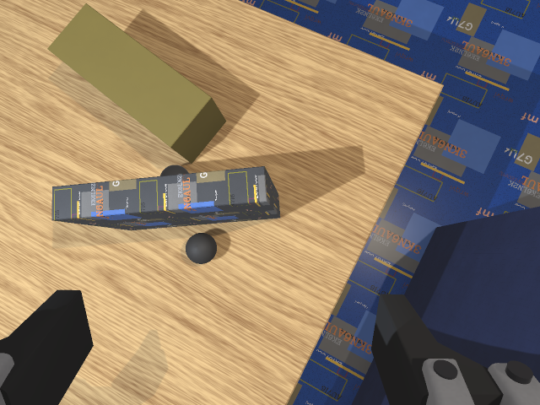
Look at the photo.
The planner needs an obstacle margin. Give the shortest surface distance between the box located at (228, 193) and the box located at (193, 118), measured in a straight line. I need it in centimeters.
5.2 centimetres
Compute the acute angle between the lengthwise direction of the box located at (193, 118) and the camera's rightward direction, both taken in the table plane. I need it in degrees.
39 degrees
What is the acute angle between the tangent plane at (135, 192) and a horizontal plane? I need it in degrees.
0 degrees
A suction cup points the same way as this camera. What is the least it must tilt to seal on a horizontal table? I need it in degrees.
10 degrees
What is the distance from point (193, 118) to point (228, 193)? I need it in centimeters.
14.3 centimetres
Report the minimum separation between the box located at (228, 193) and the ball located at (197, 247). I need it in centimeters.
1.2 centimetres
